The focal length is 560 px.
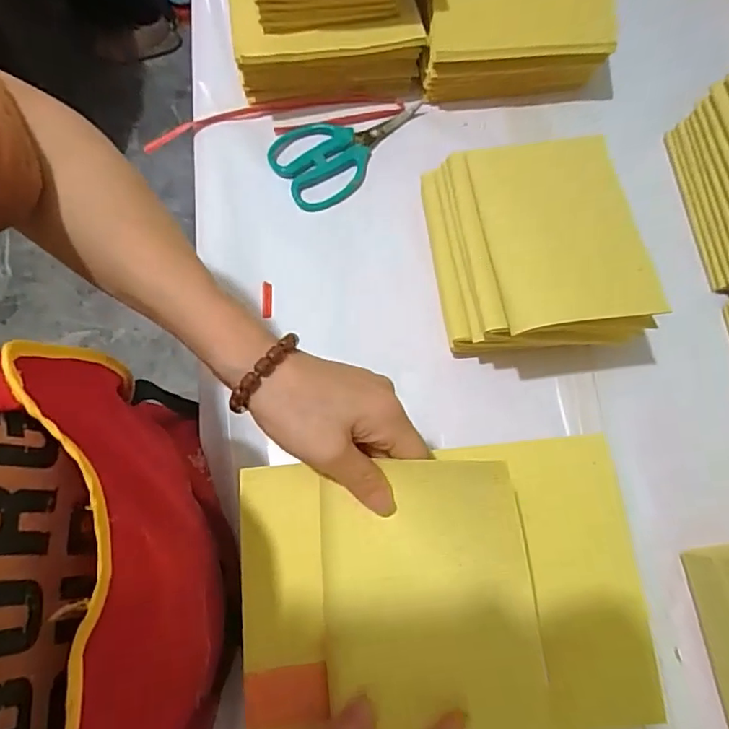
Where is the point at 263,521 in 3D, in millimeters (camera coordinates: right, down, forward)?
(-60, 93, 333)

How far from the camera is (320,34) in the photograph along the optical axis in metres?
0.485

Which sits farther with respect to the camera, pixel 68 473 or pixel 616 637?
pixel 616 637

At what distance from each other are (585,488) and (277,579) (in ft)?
0.630

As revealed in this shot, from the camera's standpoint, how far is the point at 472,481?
32.4 centimetres

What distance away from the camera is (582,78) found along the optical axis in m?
0.529

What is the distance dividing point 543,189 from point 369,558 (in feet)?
0.935

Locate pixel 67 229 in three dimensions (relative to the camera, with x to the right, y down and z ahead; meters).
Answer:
(-0.153, -0.069, 0.289)

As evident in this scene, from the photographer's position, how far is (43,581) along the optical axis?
7.08 inches

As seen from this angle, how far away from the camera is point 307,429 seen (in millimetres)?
277

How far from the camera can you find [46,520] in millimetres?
184

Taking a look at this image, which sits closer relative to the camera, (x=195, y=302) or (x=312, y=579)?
(x=195, y=302)

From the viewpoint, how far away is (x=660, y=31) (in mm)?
620

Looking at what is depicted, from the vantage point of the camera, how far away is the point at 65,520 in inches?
7.55

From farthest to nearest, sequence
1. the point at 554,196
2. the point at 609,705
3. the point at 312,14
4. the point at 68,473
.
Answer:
the point at 312,14 > the point at 554,196 > the point at 609,705 > the point at 68,473

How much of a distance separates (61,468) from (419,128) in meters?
0.468

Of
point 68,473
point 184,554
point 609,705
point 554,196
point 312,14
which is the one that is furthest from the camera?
point 312,14

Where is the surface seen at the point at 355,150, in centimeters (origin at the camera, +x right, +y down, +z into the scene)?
(-0.9, -20.2, 53.0)

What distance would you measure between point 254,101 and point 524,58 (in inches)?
9.86

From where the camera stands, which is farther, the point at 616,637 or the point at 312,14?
the point at 312,14

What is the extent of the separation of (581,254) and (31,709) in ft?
1.250

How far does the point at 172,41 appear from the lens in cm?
172.2

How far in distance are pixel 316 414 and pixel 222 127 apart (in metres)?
0.387
